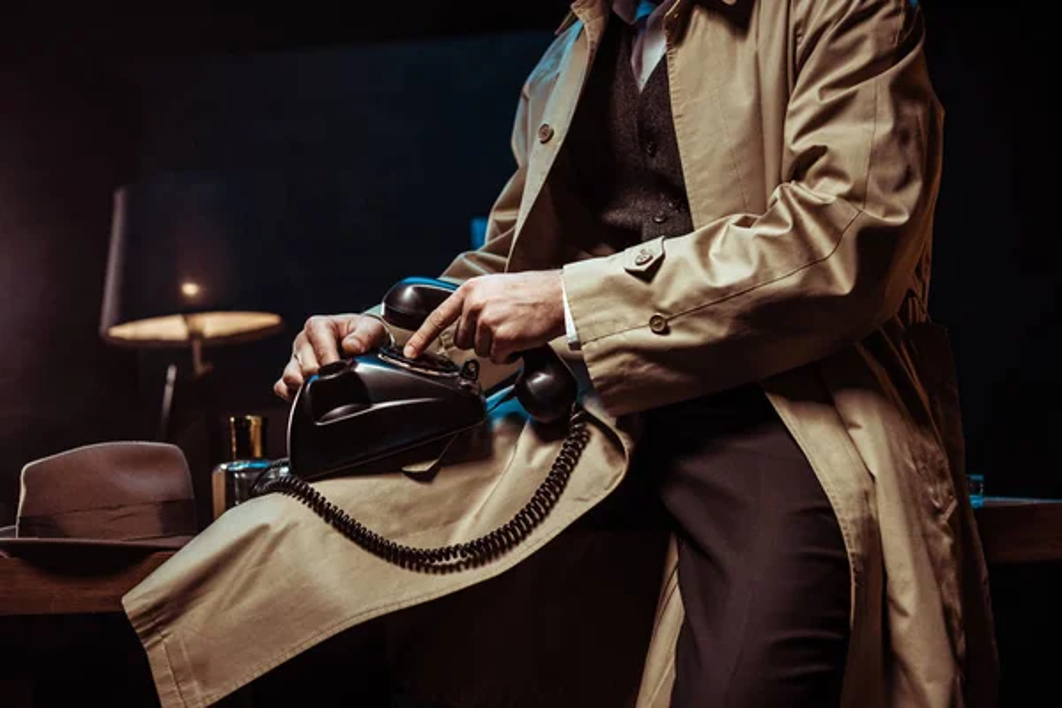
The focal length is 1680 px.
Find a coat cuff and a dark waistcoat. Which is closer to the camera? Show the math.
Coat cuff: at (615, 315), depth ~ 140.1 cm
Dark waistcoat: at (631, 181), depth ~ 160.5 cm
Compare the depths: 140.1 < 160.5
Answer: coat cuff
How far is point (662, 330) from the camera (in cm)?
139.0
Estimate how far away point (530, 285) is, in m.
1.43
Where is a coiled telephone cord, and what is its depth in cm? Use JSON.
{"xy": [446, 551], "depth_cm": 140.0}
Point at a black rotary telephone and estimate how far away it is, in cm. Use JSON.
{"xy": [416, 427], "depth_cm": 143.7}
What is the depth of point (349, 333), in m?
1.57
